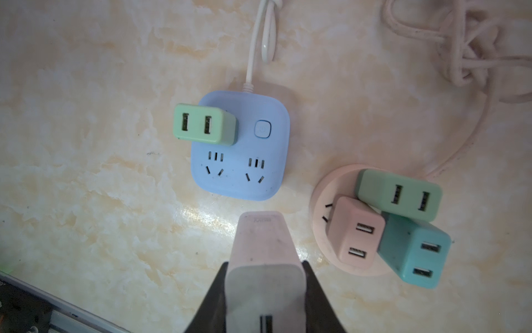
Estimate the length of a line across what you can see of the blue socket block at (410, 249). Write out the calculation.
Real span: about 4.1 cm
Edge pixels: (403, 280), (418, 221)
Apparent span = sqrt((418 - 403)^2 + (280 - 221)^2) = 61 px
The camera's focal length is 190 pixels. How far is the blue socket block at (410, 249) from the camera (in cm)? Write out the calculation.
Depth = focal length * real span / apparent span = 190 * 4.1 / 61 = 12.8 cm
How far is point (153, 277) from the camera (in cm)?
24.6
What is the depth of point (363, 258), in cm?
13.6
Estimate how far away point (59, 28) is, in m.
0.23
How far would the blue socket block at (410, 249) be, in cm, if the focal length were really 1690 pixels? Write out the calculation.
Depth = focal length * real span / apparent span = 1690 * 4.1 / 61 = 113.6 cm
